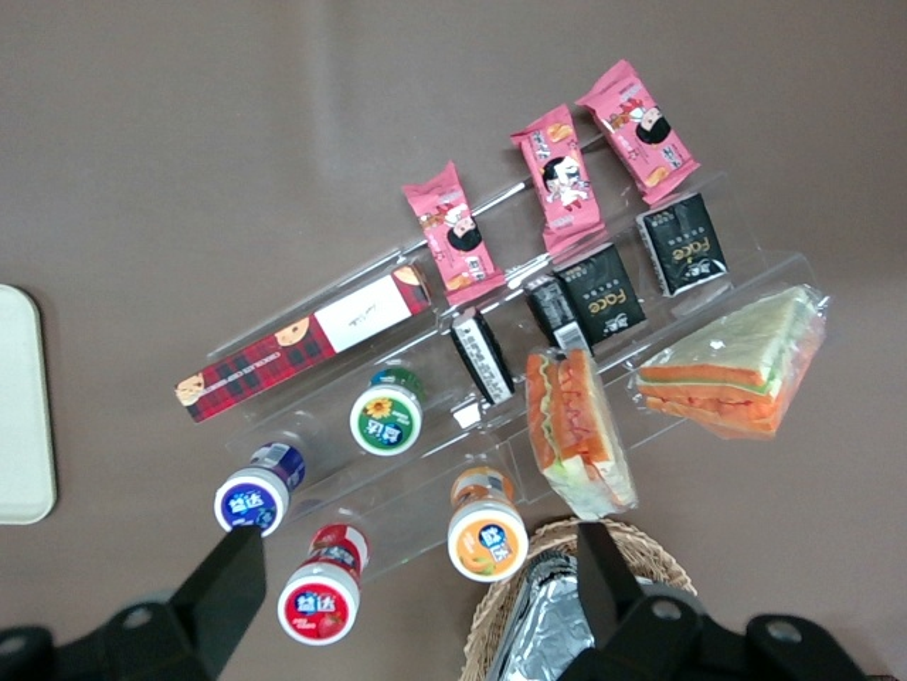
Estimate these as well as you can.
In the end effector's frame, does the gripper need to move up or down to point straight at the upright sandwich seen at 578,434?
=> Down
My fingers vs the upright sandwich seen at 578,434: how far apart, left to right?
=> Right: 85 millimeters
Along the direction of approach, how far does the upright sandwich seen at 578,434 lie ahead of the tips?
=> 195 millimeters
